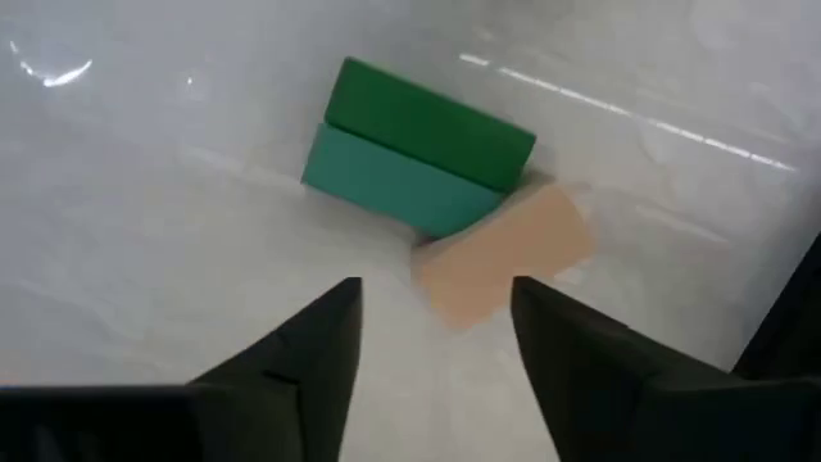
If the arm picks up objects in order from the right of the image to the left, which does it grab first, the tan block at (x=531, y=239) or the green block at (x=382, y=108)? Answer: The tan block
Which sideways nudge to the green block at (x=382, y=108) is the risky one with the tan block at (x=531, y=239) nearby, right or left from the camera's view? Answer: Right
